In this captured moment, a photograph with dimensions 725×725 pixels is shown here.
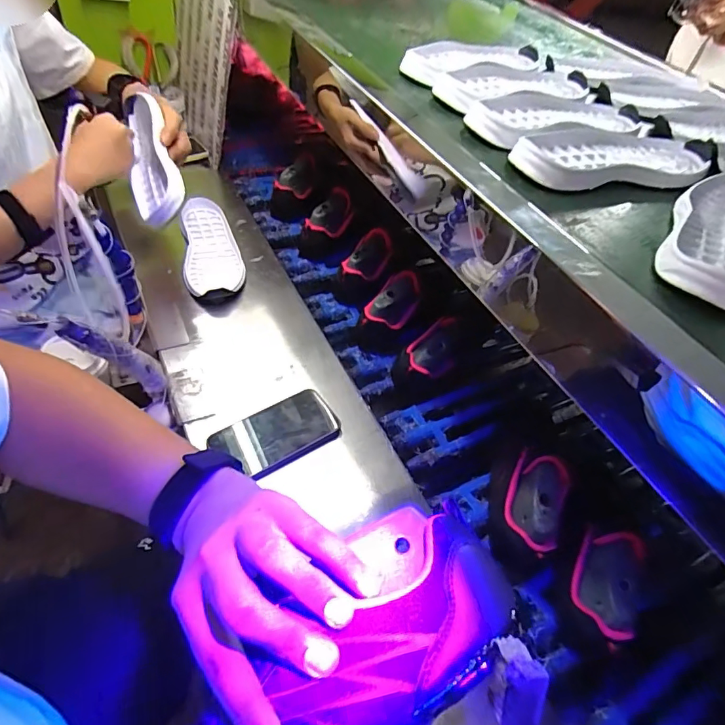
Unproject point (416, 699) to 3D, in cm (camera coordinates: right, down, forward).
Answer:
(2.3, 14.6, 20.7)

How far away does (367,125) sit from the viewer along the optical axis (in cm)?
90.9

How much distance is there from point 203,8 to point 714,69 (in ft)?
4.398

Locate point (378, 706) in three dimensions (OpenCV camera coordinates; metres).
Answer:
(0.007, 0.148, 0.205)

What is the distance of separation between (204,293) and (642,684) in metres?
0.777

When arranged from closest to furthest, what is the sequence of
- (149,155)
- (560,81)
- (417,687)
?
(417,687)
(560,81)
(149,155)

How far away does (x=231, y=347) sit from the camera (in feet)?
2.379

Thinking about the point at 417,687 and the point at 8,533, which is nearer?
the point at 417,687

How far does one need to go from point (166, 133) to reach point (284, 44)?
0.653 metres

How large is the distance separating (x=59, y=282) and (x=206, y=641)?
80.1 cm

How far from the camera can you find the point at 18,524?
4.017ft

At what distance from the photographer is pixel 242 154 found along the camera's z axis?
1.173 metres

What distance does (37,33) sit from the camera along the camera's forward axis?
2.579 feet

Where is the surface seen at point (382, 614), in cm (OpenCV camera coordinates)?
(1.0, 12.2, 23.0)

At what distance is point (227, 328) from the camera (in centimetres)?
74.7

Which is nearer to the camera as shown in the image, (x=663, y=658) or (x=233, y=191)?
(x=663, y=658)

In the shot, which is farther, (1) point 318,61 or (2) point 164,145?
(1) point 318,61

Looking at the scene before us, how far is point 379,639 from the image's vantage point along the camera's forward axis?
0.222 metres

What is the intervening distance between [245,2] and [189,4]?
129mm

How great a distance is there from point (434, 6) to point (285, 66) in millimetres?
413

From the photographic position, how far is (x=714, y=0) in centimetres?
115.5

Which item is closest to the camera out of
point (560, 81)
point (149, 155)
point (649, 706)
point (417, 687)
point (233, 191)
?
point (417, 687)

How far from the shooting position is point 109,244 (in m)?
0.623
